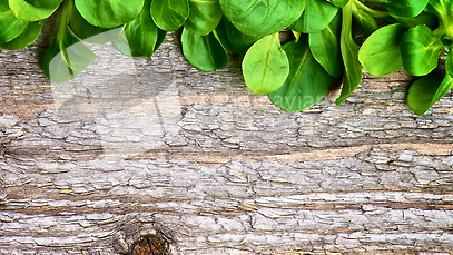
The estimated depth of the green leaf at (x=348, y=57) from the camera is 171 mm.
